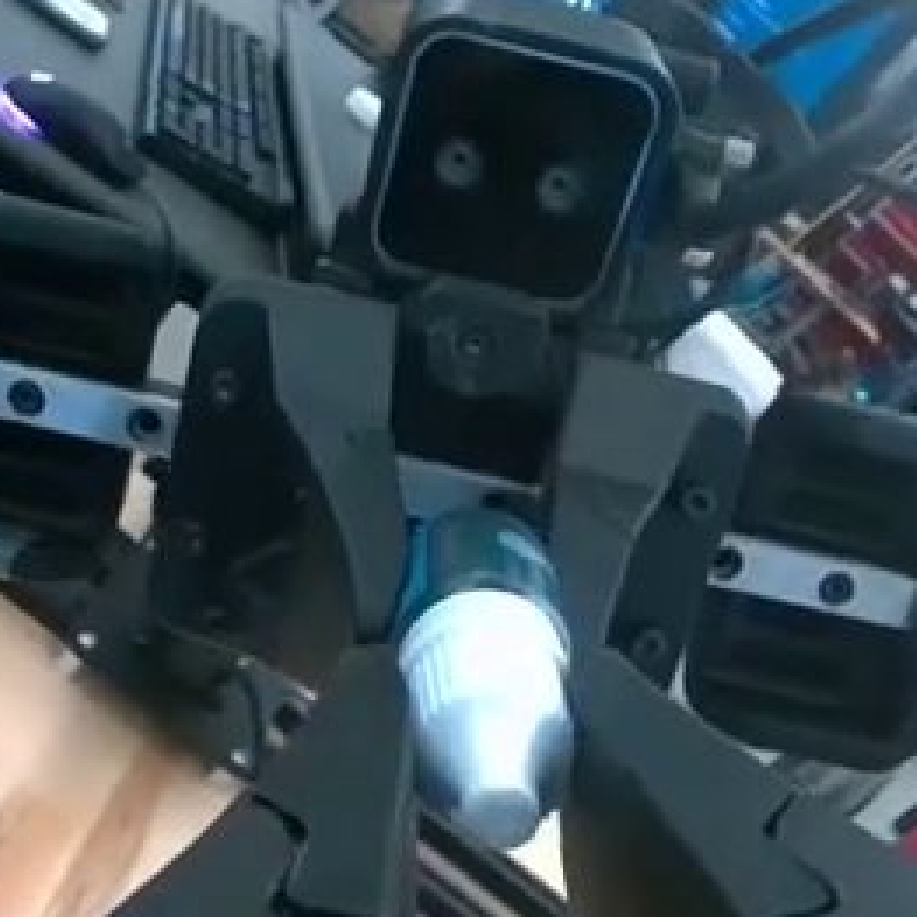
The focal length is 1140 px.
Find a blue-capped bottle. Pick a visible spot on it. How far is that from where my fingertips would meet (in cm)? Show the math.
Where the fingertips would meet: at (481, 691), depth: about 10.9 cm
Blue-capped bottle: at (481, 610), depth: about 10.2 cm
Forward = object depth - fingertip depth = 10.2 - 10.9 = -0.7 cm
Right of the fingertips: about -0.1 cm
Down from the fingertips: about -0.8 cm
Distance = sqrt(forward^2 + right^2 + down^2) = sqrt((-0.7)^2 + (-0.1)^2 + (-0.8)^2) = 1.1 cm
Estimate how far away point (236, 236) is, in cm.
101.5
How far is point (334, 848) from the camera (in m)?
0.07
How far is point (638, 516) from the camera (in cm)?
15.7
